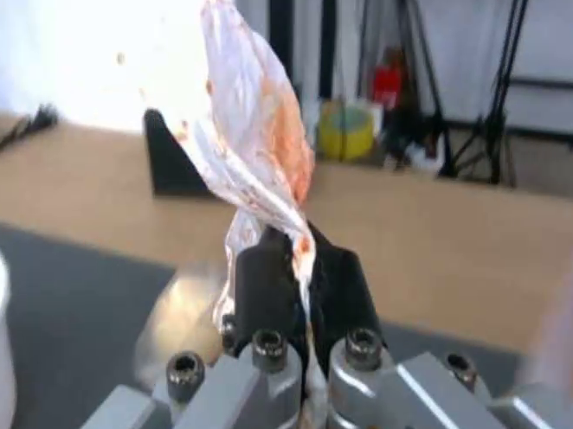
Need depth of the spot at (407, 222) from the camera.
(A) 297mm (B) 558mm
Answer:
(B) 558mm
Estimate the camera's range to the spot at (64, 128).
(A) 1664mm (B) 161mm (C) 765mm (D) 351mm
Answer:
(C) 765mm
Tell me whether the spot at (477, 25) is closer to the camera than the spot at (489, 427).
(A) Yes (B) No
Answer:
(B) No
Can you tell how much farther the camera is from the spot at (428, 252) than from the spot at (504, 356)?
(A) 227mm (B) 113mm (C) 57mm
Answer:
(B) 113mm
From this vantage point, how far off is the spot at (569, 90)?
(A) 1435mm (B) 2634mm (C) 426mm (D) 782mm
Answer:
(B) 2634mm
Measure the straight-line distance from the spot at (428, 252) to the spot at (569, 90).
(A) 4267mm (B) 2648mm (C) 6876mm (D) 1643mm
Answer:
(B) 2648mm
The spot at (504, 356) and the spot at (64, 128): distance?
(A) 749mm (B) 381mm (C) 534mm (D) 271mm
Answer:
(A) 749mm
